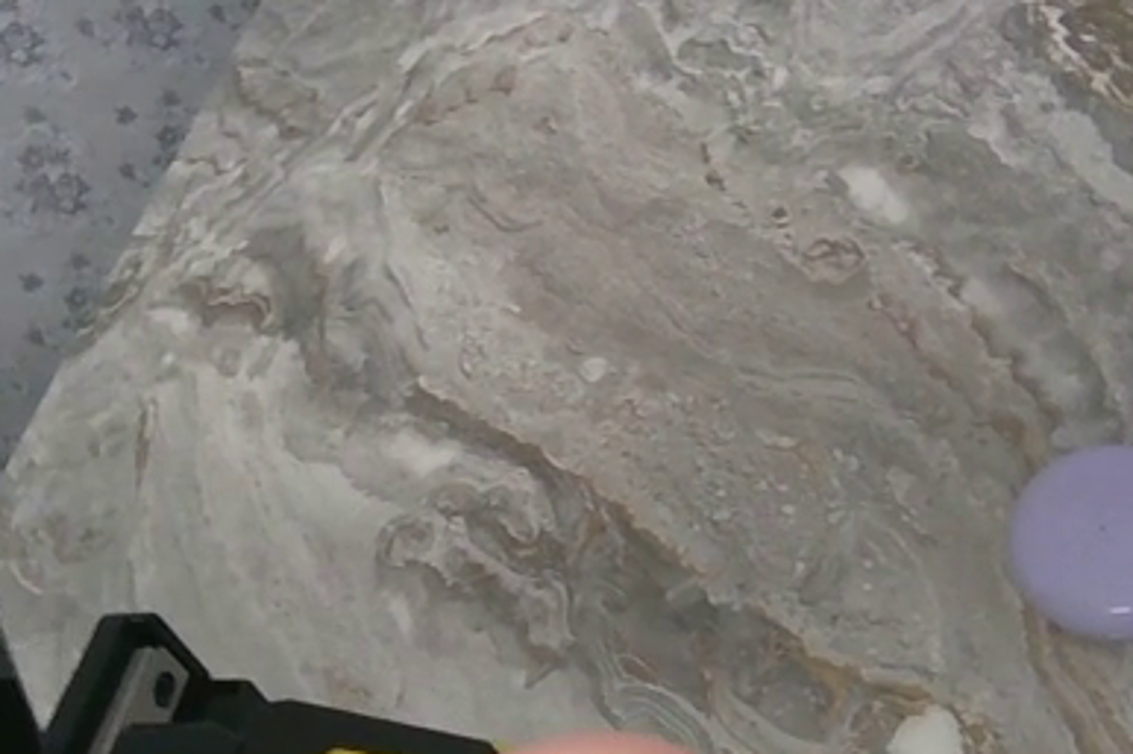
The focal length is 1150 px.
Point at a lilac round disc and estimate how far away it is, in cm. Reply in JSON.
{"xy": [1119, 535], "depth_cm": 27.7}
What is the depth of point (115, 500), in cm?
56.5
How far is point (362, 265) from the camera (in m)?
0.52
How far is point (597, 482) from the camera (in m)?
0.40
